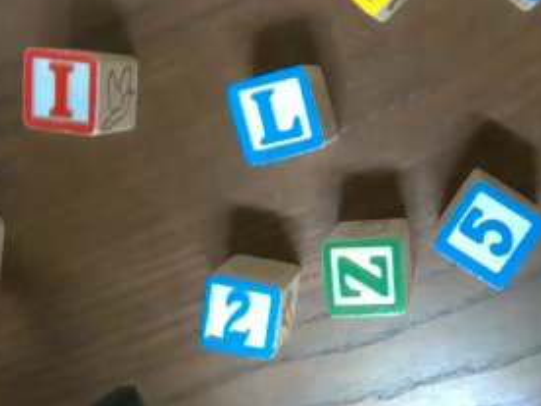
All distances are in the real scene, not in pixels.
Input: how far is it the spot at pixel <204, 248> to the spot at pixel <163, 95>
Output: Approximately 6.6 cm.
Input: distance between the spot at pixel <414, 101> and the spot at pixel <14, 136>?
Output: Approximately 17.3 cm.
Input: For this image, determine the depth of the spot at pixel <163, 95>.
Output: Approximately 27.3 cm.
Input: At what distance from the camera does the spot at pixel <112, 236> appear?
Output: Approximately 29.2 cm.
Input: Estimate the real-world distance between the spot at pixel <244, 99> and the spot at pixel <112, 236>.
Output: Approximately 9.8 cm.
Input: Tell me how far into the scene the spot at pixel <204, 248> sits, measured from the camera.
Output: Approximately 28.1 cm.
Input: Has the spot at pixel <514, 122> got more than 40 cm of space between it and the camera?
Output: Nope.
